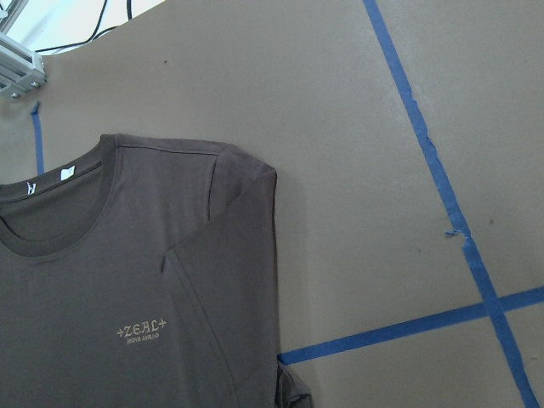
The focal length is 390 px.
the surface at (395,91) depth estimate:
33.7 centimeters
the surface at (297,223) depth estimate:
34.2 centimeters
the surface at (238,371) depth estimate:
32.8 centimeters
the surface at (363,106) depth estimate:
34.4 centimeters
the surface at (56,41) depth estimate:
65.9 centimeters
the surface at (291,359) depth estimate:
31.9 centimeters
